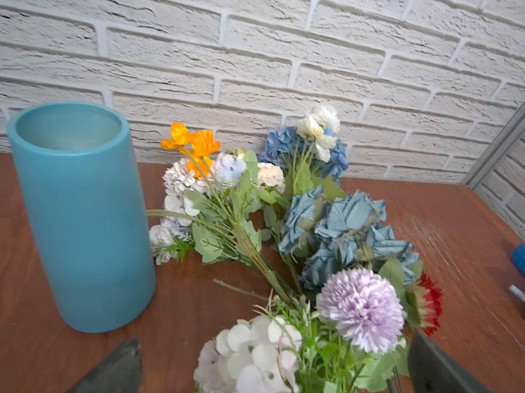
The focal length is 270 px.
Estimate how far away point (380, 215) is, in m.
0.35
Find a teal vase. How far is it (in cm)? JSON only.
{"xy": [70, 140], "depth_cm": 22.0}
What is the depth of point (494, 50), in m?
0.54
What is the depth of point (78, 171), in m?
0.18
